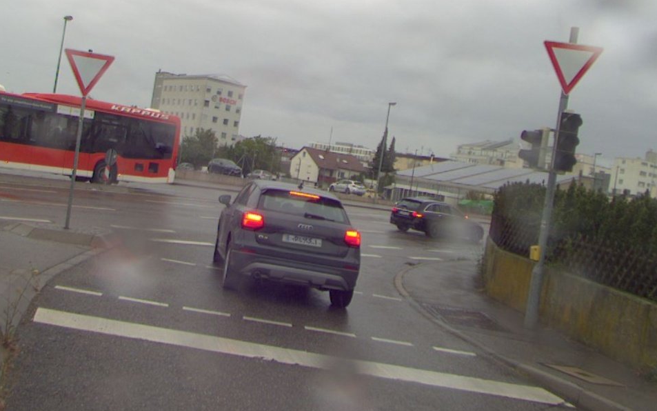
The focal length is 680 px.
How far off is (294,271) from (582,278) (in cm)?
429

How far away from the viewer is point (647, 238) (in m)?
9.19

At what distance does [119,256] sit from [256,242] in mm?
2682

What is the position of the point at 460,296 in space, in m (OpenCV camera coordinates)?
(2.37, 1.59, 12.94)

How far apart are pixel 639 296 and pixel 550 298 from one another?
1.81 m

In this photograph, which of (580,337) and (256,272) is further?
(580,337)

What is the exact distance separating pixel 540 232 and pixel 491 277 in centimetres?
195

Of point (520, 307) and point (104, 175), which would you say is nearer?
point (520, 307)

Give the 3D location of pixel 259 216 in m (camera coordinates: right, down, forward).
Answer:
(-0.91, 0.14, 8.78)

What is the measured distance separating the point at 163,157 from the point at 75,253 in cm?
1845

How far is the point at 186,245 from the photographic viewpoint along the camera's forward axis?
13521mm

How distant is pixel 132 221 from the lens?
16.0 meters

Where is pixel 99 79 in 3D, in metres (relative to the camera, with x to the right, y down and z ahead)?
(-3.80, -2.00, 10.85)

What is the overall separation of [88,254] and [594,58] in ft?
25.5

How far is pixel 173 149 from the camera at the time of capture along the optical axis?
27.8 metres

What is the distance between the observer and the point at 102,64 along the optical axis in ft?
35.6

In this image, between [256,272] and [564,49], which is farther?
[564,49]

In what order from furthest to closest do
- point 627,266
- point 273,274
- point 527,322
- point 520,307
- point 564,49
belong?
1. point 520,307
2. point 527,322
3. point 564,49
4. point 627,266
5. point 273,274

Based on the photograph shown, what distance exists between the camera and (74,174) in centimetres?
2478

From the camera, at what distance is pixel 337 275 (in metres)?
8.84

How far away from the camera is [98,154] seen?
25473 mm

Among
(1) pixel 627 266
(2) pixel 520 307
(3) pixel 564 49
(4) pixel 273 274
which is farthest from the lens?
(2) pixel 520 307

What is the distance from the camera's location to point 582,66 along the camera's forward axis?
10.1 meters
